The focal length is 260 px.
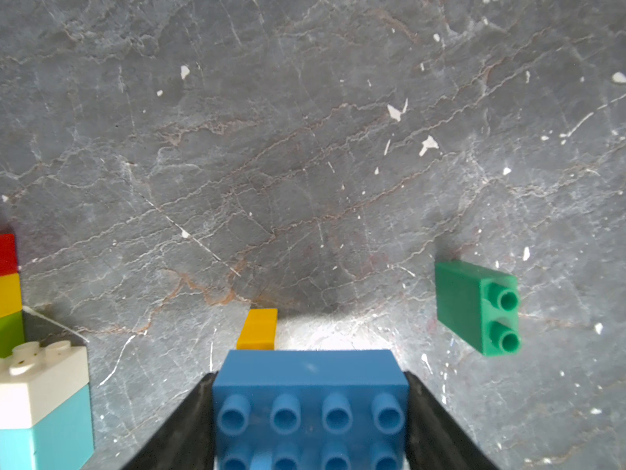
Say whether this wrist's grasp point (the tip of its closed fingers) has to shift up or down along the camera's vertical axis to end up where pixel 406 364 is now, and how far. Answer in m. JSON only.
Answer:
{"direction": "down", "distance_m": 0.018}

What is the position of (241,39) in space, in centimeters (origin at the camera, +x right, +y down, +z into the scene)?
(-3.6, -9.3, 13.4)

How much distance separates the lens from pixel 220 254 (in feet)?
0.463

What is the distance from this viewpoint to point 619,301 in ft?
0.496

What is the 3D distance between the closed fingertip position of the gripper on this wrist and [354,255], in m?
0.067

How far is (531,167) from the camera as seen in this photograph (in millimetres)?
144

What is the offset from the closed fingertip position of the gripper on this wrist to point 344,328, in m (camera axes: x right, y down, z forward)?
(0.016, -0.002, 0.051)

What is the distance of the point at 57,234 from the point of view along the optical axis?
0.451 ft

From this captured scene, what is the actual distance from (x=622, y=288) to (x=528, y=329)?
0.194 feet

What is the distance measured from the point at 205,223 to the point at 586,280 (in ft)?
0.710

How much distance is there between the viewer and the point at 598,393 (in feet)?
0.507

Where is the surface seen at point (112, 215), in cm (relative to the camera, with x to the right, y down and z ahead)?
(-10.4, -1.0, 13.8)

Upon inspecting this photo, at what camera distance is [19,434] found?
11.2 centimetres

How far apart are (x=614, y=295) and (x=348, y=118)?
0.591 ft

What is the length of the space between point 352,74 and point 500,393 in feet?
0.614

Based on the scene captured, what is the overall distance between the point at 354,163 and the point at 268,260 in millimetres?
67

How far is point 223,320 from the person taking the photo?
14.3cm

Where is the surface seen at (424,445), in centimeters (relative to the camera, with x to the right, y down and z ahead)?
(3.2, 5.7, 7.6)

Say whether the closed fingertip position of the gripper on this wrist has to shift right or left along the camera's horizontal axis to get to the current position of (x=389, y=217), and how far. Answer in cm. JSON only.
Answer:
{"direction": "right", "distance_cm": 4.0}

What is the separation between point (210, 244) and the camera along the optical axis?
0.141 meters

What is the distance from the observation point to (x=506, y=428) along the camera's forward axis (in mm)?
154

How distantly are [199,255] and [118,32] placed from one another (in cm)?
11.1
